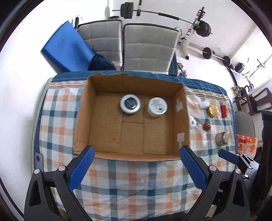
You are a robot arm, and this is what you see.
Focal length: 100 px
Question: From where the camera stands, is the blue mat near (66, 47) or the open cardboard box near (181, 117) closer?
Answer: The open cardboard box.

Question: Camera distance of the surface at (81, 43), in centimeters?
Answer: About 58.1 cm.

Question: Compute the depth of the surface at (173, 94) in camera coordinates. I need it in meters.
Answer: About 0.412 m.

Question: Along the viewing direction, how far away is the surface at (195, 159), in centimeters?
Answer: About 8.0 cm.

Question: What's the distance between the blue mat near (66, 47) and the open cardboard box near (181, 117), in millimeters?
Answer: About 782 mm.

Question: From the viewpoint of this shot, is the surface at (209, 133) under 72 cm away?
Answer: Yep.

